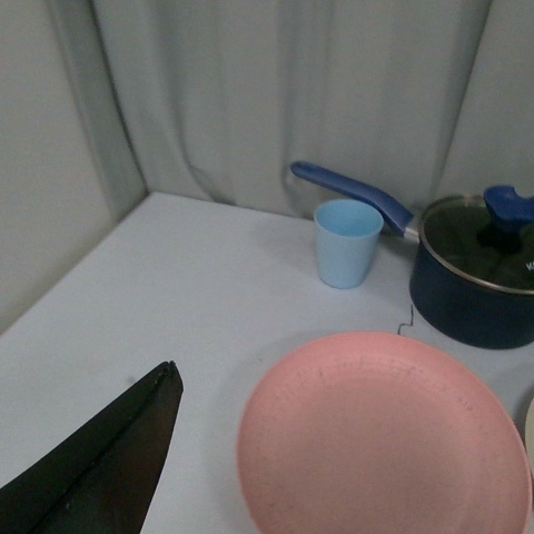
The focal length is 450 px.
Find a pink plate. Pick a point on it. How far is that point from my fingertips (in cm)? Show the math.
Where the fingertips would meet: at (350, 367), depth ~ 10.2 cm
Pink plate: at (372, 434), depth ~ 37.9 cm
Ahead = object depth - fingertip depth = 37.9 - 10.2 = 27.7 cm
Right of the fingertips ~ 4.3 cm
Down from the fingertips ~ 11.6 cm
Straight-line distance = sqrt(ahead**2 + right**2 + down**2) = sqrt(27.7**2 + 4.3**2 + 11.6**2) = 30.3 cm
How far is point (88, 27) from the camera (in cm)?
47.6
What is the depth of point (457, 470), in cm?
35.8
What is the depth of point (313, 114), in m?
0.506
